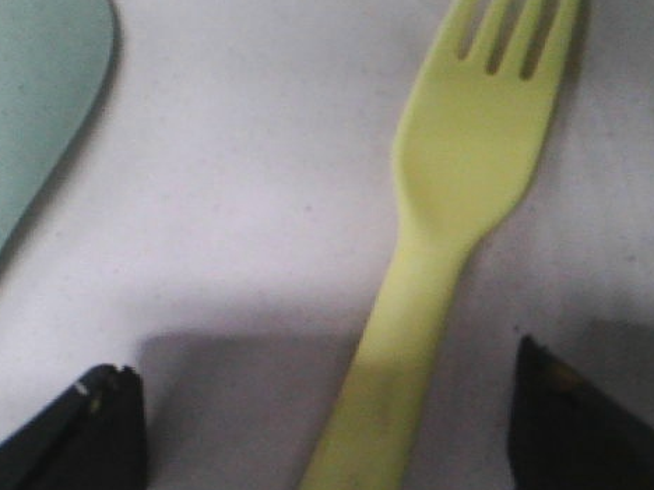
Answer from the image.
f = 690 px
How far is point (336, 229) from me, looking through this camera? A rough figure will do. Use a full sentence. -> In camera coordinates, point (336, 229) has a depth of 14 centimeters.
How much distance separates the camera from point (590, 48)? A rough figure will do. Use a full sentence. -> Measured from the camera, point (590, 48) is 12 centimeters away.
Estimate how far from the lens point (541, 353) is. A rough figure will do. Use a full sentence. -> Seen from the camera, point (541, 353) lies at a depth of 12 centimeters.
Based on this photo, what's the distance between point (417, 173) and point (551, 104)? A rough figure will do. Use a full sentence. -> The straight-line distance between point (417, 173) and point (551, 104) is 3 centimeters.
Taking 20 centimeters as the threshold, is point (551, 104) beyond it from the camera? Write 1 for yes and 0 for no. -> 0
